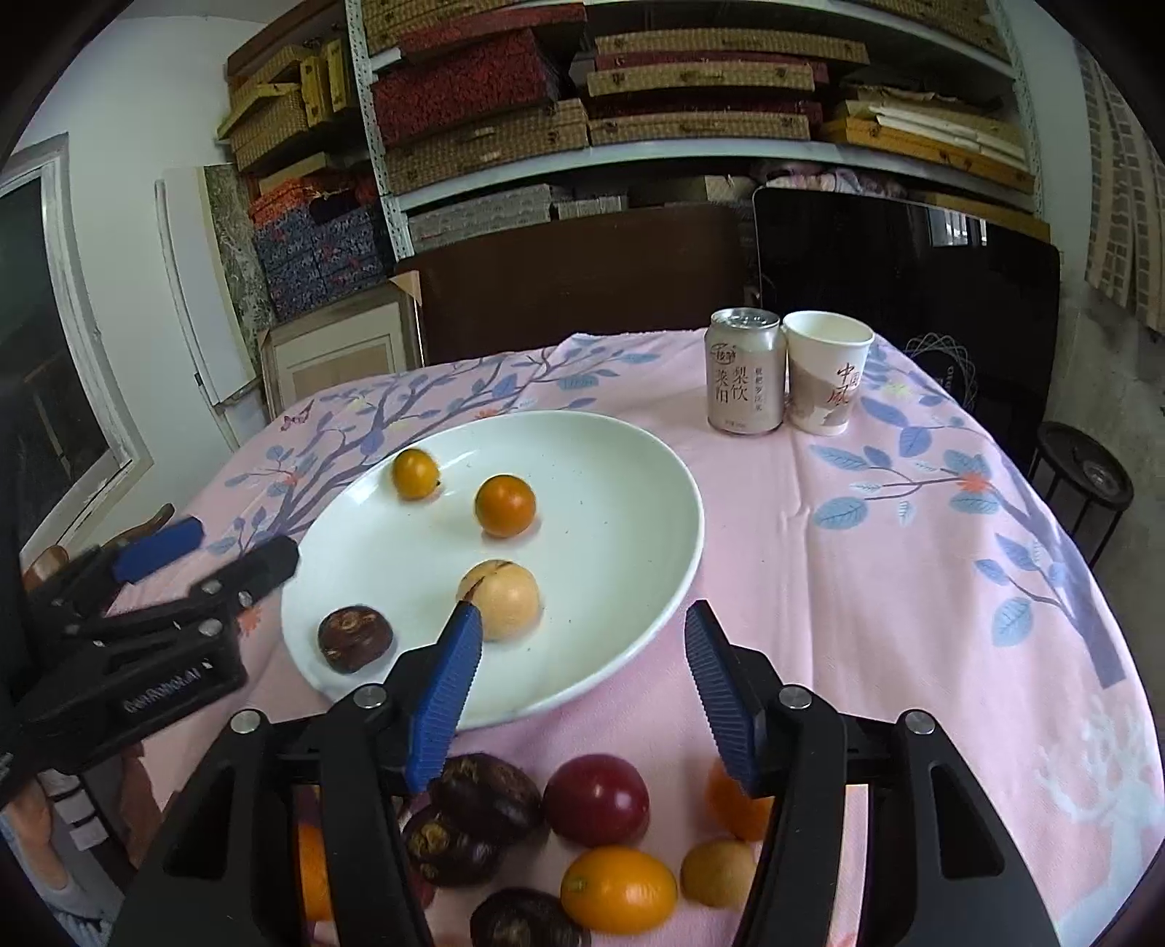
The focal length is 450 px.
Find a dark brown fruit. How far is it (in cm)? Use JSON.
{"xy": [483, 794], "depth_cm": 12.7}
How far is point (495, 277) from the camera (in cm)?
102.7
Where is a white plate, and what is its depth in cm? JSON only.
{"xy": [612, 544], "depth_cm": 26.0}
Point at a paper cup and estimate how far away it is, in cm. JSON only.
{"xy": [827, 343], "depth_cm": 26.5}
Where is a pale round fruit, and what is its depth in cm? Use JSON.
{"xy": [503, 590], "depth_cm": 21.0}
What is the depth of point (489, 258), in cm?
100.5
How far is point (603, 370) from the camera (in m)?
0.46
